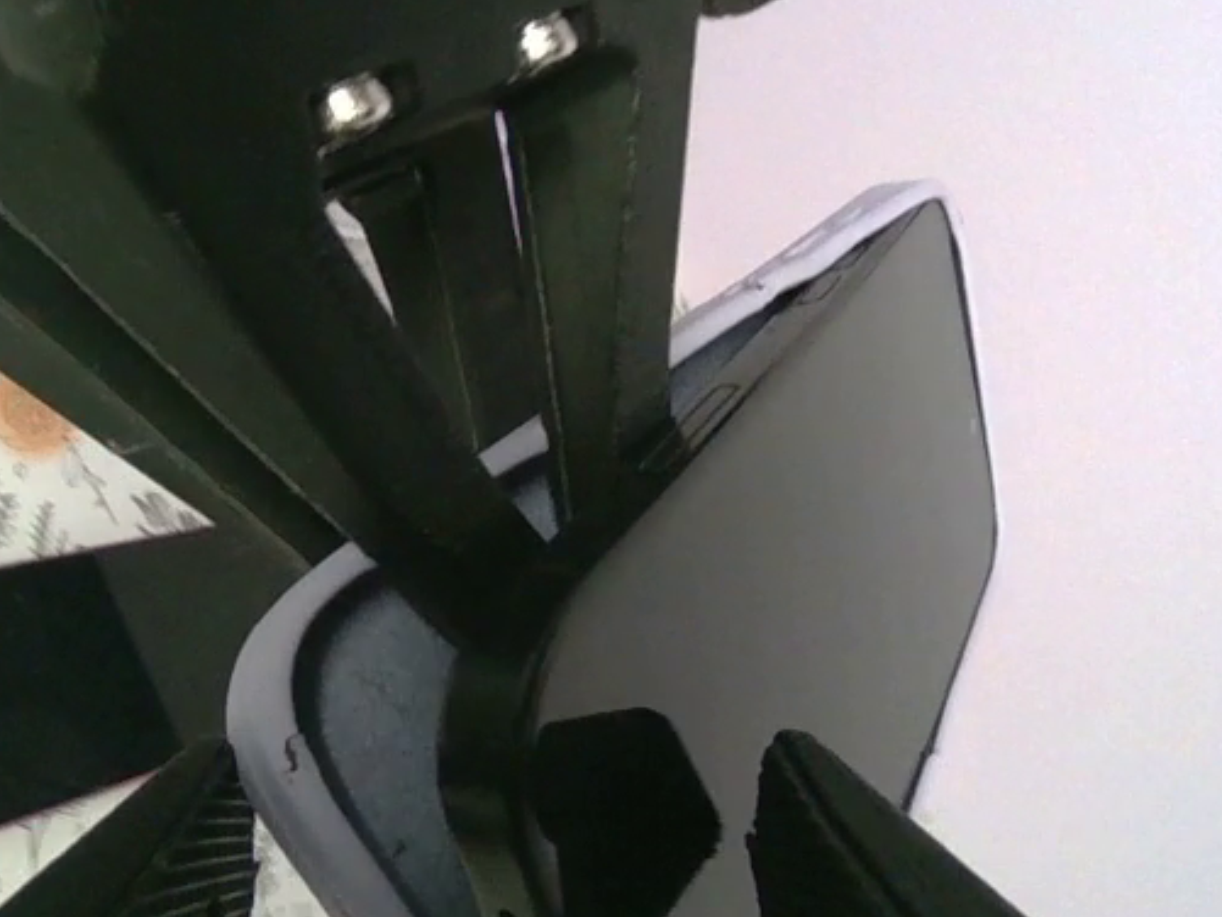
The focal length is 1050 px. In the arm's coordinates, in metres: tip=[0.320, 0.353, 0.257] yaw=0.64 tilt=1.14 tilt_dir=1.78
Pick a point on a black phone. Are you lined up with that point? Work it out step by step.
Black phone: at (28, 676)
Spot straight below the gripper: (515, 801)
Gap right in the picture ≈ 0.021 m (as if seen from straight overhead; perspective puts the point's pixel left of the landing spot)
Gap up in the picture ≈ 0.069 m
Picture right, in the arm's axes = (cos(yaw), sin(yaw)) = (cos(0.64), sin(0.64)) = (0.802, 0.597)
Picture up, in the arm's axes = (-sin(yaw), cos(yaw)) = (-0.597, 0.802)
Move = gap right · picture right + gap up · picture up = 0.021 · (0.802, 0.597) + 0.069 · (-0.597, 0.802) = (-0.024, 0.068) m
New position = tip + move = (0.320, 0.353) + (-0.024, 0.068) = (0.296, 0.421) m
Distance to move = √((-0.024)² + 0.068²) = 0.072 m
Lined up (within 0.02 m)? 0.072 ≥ 0.02, so no
